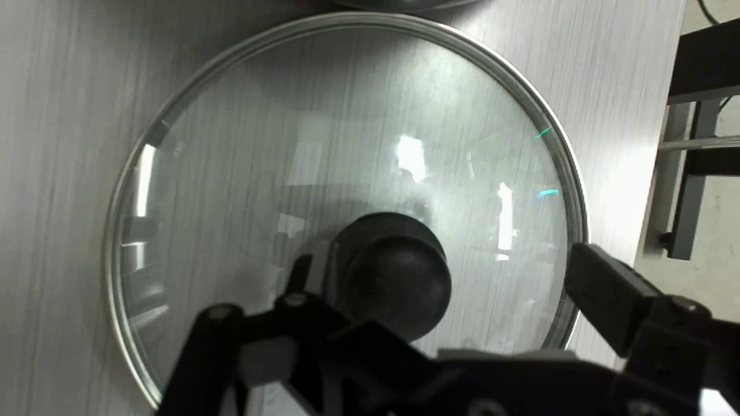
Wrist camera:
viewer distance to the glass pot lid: 21.9 cm.
